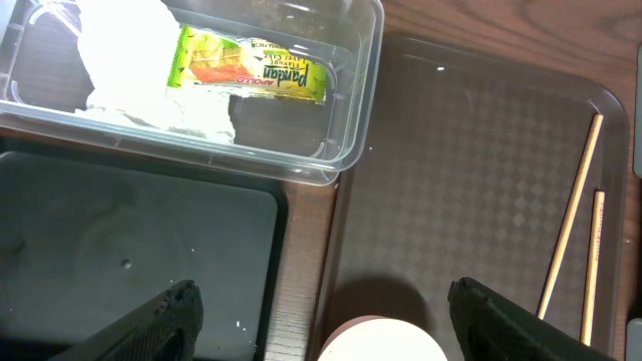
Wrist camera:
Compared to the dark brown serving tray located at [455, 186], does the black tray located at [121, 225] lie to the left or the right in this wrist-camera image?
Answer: left
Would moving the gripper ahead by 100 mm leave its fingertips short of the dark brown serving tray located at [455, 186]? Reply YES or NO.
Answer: YES
